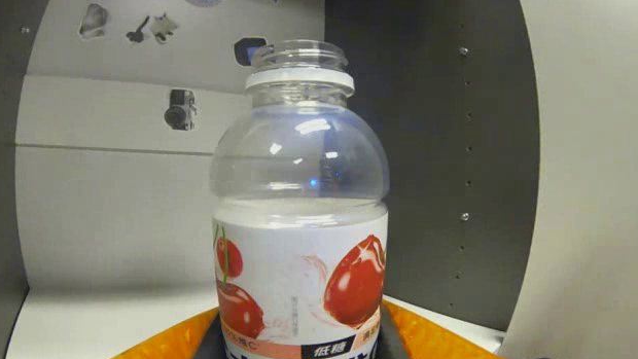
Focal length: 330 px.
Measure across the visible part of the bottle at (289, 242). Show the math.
True span ≈ 5.7 cm
Edge pixels: (213, 246), (386, 239)
Span in the image = √((386 − 213)² + (246 − 239)²) = 173 px
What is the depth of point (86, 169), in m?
0.264
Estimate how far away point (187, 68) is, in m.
0.328
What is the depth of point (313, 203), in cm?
9.7
